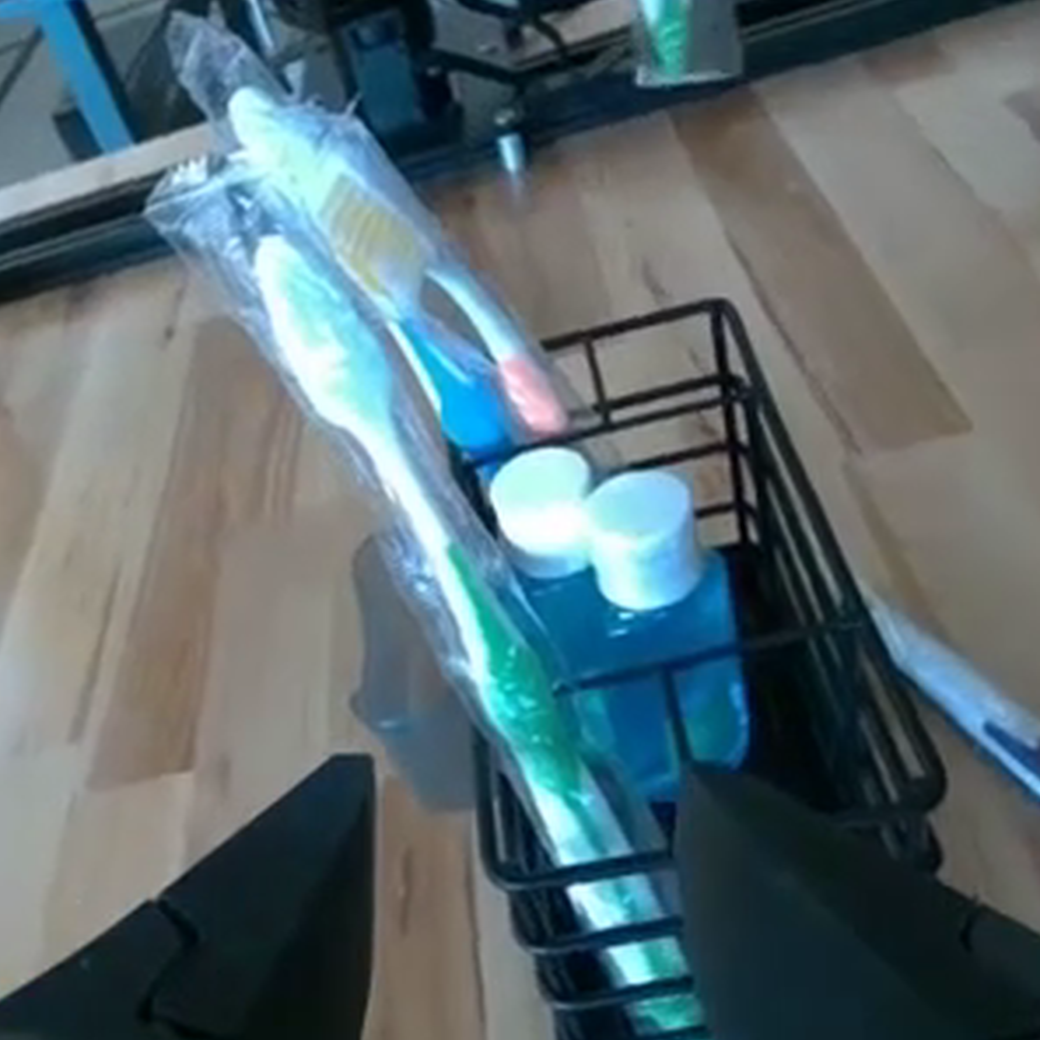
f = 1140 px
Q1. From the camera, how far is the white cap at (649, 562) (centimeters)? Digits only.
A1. 25

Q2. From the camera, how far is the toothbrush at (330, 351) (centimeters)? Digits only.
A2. 18

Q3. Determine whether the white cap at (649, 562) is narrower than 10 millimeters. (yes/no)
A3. no

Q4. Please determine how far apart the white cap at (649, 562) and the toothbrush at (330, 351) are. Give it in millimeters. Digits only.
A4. 99

